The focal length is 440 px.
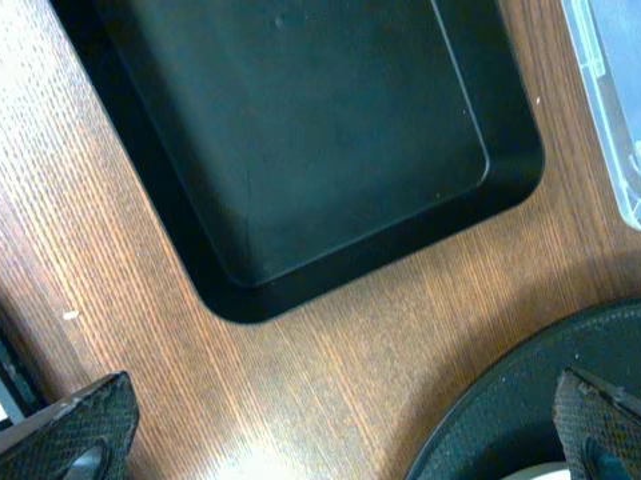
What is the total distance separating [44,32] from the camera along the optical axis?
222mm

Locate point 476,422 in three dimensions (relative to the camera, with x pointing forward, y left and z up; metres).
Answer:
(0.273, -0.101, -0.118)

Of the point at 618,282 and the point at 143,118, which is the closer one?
the point at 143,118

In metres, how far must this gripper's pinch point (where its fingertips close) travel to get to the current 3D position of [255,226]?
0.160

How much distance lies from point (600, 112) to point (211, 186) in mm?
240

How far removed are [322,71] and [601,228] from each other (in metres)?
0.206

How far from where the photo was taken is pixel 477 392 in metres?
0.265

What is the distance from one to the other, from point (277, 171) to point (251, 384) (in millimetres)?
125

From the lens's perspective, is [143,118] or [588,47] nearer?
[143,118]

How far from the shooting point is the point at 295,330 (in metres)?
0.256

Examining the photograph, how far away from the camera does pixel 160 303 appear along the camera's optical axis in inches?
9.65

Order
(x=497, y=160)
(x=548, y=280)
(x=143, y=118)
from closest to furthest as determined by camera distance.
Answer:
1. (x=143, y=118)
2. (x=497, y=160)
3. (x=548, y=280)

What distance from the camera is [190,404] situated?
254 mm

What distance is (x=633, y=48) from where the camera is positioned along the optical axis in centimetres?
24.1

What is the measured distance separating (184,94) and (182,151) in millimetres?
30

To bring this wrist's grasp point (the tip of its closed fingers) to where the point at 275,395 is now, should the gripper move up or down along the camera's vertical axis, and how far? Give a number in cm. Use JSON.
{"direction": "down", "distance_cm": 5.9}

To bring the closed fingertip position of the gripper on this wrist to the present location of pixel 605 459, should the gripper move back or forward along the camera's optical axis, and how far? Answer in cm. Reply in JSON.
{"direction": "back", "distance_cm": 1.8}

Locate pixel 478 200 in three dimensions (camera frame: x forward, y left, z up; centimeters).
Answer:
(24.8, -9.3, 2.3)

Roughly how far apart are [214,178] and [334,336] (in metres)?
0.114

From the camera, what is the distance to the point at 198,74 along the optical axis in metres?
0.231

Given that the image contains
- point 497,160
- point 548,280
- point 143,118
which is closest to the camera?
point 143,118

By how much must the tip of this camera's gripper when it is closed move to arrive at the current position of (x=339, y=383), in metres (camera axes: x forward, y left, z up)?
(0.169, -0.006, -0.054)

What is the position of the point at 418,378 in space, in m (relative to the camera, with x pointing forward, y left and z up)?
(0.270, -0.062, -0.087)

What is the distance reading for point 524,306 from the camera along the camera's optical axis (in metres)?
0.272

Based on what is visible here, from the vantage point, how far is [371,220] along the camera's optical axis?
251 mm

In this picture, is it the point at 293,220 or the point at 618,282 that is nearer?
the point at 293,220

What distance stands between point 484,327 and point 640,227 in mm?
126
